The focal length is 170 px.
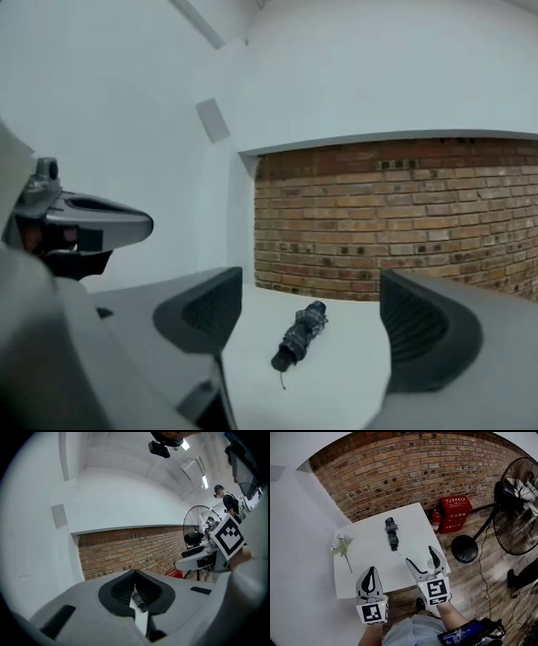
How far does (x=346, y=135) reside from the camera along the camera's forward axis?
60.4cm

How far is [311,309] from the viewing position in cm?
42.2

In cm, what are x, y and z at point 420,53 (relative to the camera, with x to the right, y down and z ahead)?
(72.7, -81.2, 36.5)

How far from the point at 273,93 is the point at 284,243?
841 mm

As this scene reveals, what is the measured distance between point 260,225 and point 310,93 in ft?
2.529

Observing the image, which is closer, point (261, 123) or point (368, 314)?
point (368, 314)

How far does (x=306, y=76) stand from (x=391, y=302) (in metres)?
0.999

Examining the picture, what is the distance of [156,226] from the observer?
2.244 feet

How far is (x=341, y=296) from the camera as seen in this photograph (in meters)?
0.755

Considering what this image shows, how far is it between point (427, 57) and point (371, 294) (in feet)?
4.150

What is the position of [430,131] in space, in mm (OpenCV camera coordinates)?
(665, -337, 430)

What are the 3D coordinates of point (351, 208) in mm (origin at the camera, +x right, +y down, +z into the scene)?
(391, -24, 733)

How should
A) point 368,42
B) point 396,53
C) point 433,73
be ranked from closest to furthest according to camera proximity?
point 433,73 < point 396,53 < point 368,42

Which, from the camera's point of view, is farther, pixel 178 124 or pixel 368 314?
pixel 178 124

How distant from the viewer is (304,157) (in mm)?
851

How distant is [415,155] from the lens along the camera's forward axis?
1.838 ft

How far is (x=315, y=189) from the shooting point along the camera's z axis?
32.37 inches

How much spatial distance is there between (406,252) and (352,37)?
1.218 m

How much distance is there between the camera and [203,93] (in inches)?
29.60

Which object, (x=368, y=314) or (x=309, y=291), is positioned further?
(x=309, y=291)

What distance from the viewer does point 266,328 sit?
1.503ft

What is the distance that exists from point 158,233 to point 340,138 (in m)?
0.895

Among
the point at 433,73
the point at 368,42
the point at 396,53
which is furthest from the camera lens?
the point at 368,42
